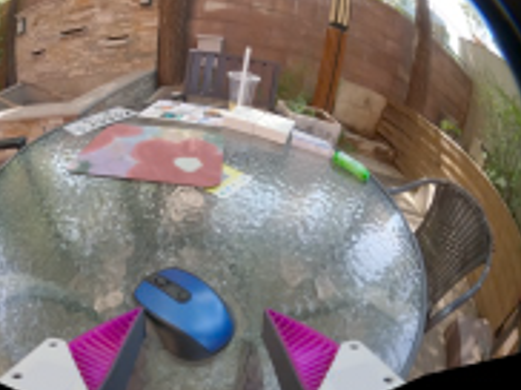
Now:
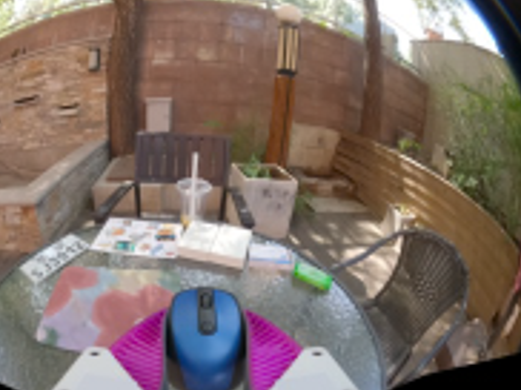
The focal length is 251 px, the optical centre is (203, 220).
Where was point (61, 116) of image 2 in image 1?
[109, 46]
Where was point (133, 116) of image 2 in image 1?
[183, 49]
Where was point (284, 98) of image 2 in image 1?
[335, 49]
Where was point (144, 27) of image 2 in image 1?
out of view
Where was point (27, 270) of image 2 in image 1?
[69, 129]
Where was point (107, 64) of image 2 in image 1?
[159, 1]
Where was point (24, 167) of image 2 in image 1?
[67, 93]
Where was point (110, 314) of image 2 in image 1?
[150, 152]
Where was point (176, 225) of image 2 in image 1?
[223, 109]
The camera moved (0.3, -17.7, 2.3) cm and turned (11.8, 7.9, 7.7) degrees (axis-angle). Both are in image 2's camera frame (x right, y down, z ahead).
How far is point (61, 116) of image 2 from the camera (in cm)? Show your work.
Same point in image 1: (109, 46)
Lens distortion: too large to triangulate
Estimated depth ≈ 273.7 cm
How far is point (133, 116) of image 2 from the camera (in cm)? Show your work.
Same point in image 1: (183, 49)
Lens distortion: too large to triangulate
Estimated depth ≈ 301.9 cm
